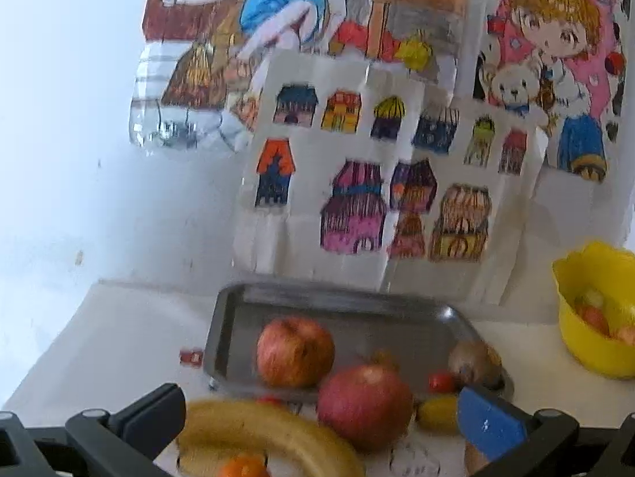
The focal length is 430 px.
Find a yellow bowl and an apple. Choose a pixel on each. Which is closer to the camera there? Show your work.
Yellow bowl: pixel (623, 312), depth ≈ 53.7 cm
Apple: pixel (295, 352), depth ≈ 34.1 cm
Depths: 34.1 < 53.7
Answer: apple
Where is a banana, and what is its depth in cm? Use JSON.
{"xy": [272, 435], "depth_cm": 27.3}
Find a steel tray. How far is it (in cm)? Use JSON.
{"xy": [353, 303], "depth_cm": 52.9}
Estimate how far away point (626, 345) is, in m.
0.401
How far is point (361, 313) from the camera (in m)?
0.528
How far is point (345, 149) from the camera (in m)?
0.473
